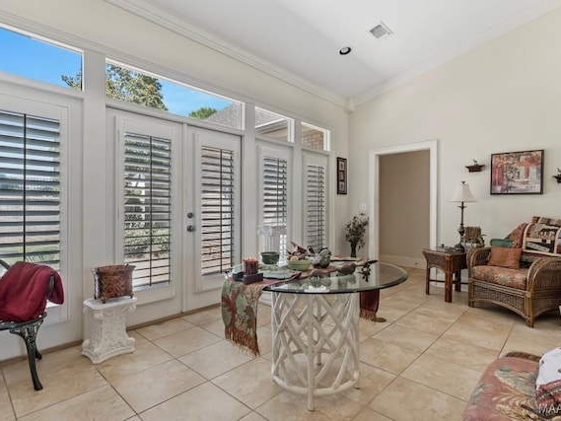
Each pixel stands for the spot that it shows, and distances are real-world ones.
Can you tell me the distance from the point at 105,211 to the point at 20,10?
5.19 ft

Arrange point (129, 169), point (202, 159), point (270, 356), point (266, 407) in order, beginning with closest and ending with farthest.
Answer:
point (266, 407)
point (270, 356)
point (129, 169)
point (202, 159)

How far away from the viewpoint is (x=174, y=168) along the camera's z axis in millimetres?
3232

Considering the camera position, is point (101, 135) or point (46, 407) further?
point (101, 135)

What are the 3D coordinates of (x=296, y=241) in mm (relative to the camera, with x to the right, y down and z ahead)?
(234, 447, 4637)

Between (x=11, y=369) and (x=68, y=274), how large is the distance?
715mm

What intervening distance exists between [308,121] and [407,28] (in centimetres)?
172

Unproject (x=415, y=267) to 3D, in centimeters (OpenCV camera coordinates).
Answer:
(258, 109, 600)

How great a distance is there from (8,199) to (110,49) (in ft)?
4.83

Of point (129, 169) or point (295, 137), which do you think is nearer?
point (129, 169)

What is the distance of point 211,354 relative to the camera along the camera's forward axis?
2.52m

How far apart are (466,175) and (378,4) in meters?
2.52

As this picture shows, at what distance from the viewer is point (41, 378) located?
218 cm

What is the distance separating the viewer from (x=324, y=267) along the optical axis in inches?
82.7

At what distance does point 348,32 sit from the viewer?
369 centimetres

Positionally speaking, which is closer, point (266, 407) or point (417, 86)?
point (266, 407)

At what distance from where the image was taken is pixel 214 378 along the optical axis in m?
2.17

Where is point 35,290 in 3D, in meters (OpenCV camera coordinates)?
(-1.60, 0.52, 2.11)

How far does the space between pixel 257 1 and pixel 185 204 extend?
2.11 m

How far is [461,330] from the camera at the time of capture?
2.95m

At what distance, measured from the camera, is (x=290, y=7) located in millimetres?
3215

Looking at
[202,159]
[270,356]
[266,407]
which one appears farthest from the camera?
[202,159]

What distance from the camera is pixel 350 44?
3.96m
